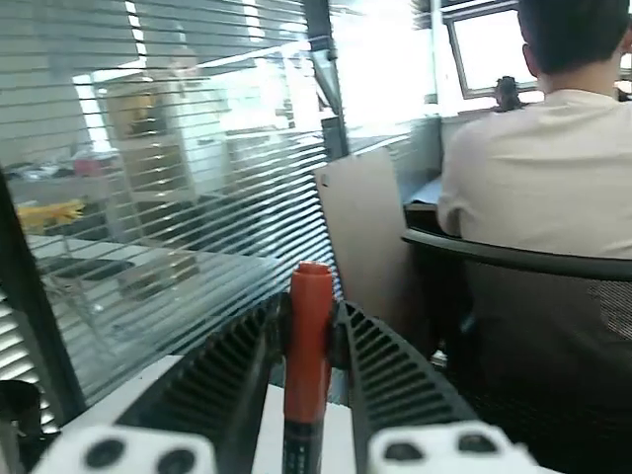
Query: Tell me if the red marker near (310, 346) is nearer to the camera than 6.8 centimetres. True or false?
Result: false
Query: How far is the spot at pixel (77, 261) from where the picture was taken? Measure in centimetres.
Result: Its depth is about 69.5 centimetres.
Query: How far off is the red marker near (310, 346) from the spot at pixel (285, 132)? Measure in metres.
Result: approx 1.030 metres
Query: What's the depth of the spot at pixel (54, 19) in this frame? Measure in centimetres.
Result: Roughly 67.5 centimetres.
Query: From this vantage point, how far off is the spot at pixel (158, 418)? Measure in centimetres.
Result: Estimated at 8.5 centimetres.
